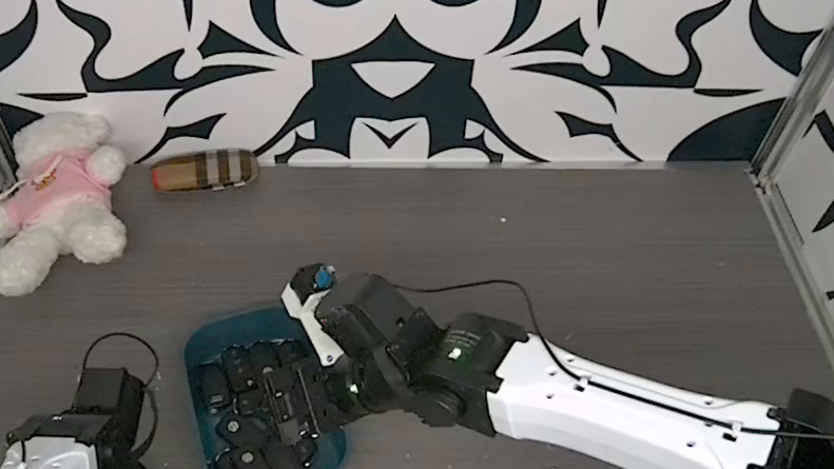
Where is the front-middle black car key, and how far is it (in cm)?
(216, 387), 96.2 cm
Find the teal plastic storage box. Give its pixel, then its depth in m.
(212, 333), 0.967 m
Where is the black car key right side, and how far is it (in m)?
(314, 416), 0.699 m
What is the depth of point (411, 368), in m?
0.619
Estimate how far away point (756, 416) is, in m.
0.491
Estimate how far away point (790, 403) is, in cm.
48.9
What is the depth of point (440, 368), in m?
0.589
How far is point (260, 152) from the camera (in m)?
1.237
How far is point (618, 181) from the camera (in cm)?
123.6
